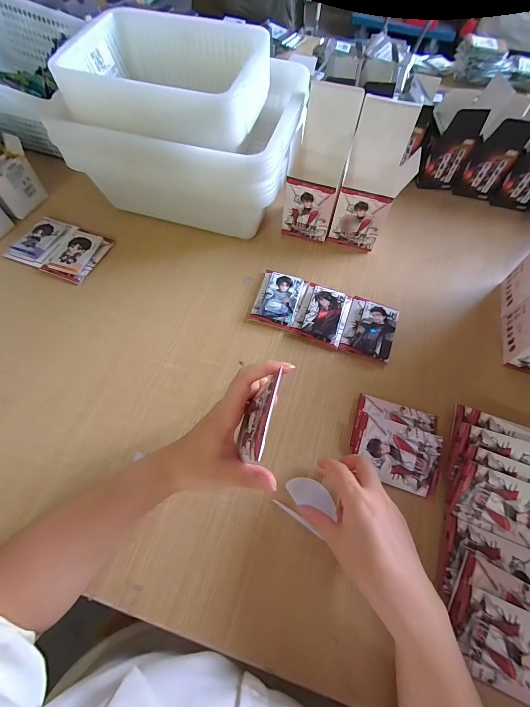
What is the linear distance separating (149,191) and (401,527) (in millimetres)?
604

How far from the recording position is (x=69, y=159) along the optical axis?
0.498 metres

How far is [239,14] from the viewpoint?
3.363 feet

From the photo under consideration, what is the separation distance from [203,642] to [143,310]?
1.352ft

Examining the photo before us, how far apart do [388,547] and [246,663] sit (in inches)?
7.15

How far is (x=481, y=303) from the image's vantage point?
514 millimetres

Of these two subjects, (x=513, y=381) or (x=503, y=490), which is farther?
(x=513, y=381)

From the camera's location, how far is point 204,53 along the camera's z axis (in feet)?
1.681

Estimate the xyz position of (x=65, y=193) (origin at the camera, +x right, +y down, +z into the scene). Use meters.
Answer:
(-0.407, -0.326, 0.641)

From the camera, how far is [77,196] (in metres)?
0.626

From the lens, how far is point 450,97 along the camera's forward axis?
60.8cm

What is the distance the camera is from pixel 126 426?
40.7cm

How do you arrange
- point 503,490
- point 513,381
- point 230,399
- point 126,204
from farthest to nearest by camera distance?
point 126,204
point 513,381
point 503,490
point 230,399

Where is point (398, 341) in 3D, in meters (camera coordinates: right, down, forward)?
(0.206, -0.020, 0.482)

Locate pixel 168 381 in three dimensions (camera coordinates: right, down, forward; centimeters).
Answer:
(-13.2, 3.8, 43.8)

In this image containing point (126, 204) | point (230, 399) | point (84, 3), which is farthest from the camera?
point (84, 3)

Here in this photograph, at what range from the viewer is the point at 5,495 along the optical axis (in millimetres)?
366

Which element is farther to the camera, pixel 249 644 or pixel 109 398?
pixel 109 398

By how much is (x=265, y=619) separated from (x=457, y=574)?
204 mm

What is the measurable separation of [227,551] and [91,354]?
0.311m

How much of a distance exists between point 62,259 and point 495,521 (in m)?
0.698

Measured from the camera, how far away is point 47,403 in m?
0.410

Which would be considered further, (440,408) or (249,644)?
(440,408)
